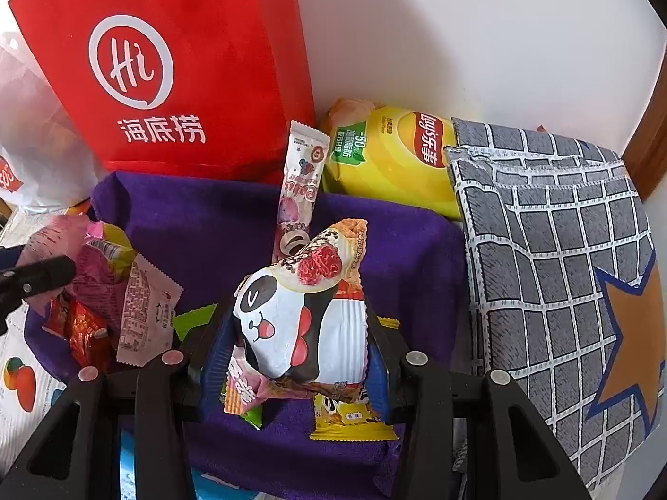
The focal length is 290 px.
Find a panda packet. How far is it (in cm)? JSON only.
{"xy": [300, 314], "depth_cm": 8.9}
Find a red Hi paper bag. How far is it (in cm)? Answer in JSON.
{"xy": [161, 27], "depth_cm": 13.3}
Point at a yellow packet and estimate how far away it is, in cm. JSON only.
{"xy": [340, 421], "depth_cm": 13.2}
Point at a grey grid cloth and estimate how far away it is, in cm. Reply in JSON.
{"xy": [534, 302], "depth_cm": 14.9}
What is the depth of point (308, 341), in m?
0.086
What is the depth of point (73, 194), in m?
0.291
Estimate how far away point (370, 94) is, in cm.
26.9
